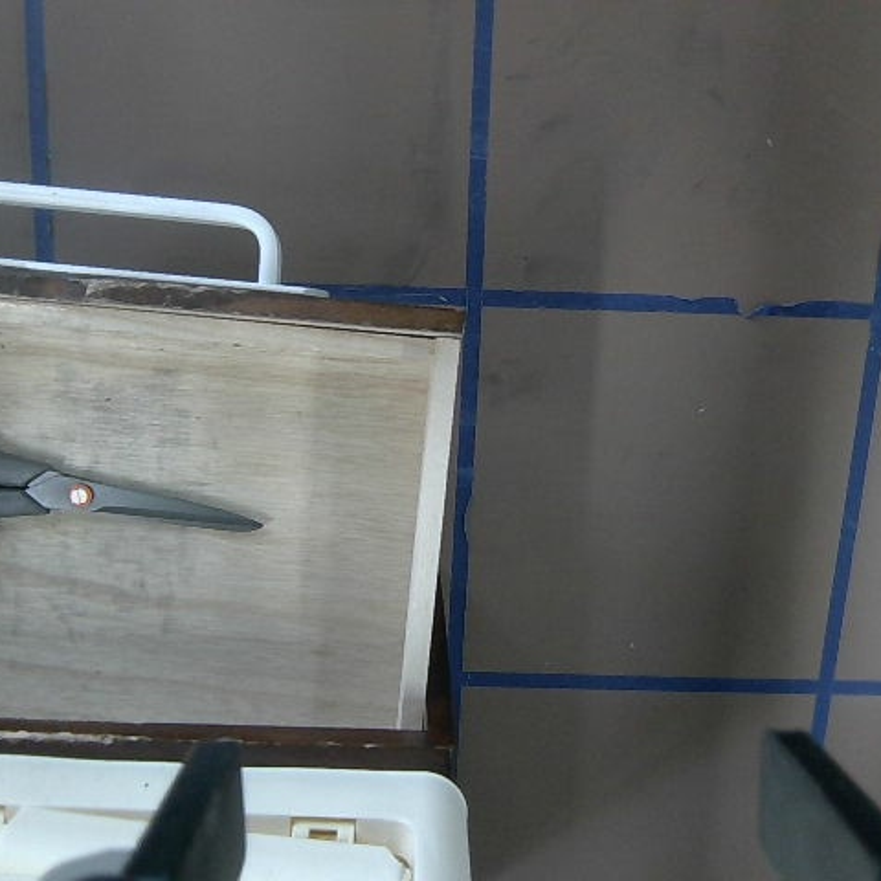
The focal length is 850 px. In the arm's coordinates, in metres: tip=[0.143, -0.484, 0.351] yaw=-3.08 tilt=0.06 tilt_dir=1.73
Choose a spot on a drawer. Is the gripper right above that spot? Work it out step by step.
Drawer: pixel (430, 535)
Spot straight below the gripper: (449, 450)
Error right in the picture ≈ -0.012 m
Error up in the picture ≈ -0.014 m
Picture right, in the arm's axes = (cos(yaw), sin(yaw)) = (cos(-3.08), sin(-3.08)) = (-0.998, -0.062)
Picture up, in the arm's axes = (-sin(yaw), cos(yaw)) = (0.062, -0.998)
Move = error right × picture right + error up × picture up = -0.012 × (-0.998, -0.062) + (-0.014) × (0.062, -0.998) = (0.011, 0.015) m
Target = tip + move = (0.143, -0.484) + (0.011, 0.015) = (0.154, -0.469) m
Length of the move = √(0.011² + 0.015²) = 0.019 m
Lined up (within 0.02 m)? 0.019 < 0.02, so yes
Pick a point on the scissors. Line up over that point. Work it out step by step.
Scissors: pixel (4, 496)
Spot straight below the gripper: (449, 450)
Error right in the picture ≈ -0.196 m
Error up in the picture ≈ 0.007 m, after correcting for the viewing angle (in raw pixels, the point is below the landing spot)
Picture right, in the arm's axes = (cos(yaw), sin(yaw)) = (cos(-3.08), sin(-3.08)) = (-0.998, -0.062)
Picture up, in the arm's axes = (-sin(yaw), cos(yaw)) = (0.062, -0.998)
Move = error right × picture right + error up × picture up = -0.196 × (-0.998, -0.062) + 0.007 × (0.062, -0.998) = (0.196, 0.005) m
Target = tip + move = (0.143, -0.484) + (0.196, 0.005) = (0.339, -0.479) m
Length of the move = √(0.196² + 0.005²) = 0.196 m
Lined up already (within 0.02 m)? 0.196 ≥ 0.02, so no
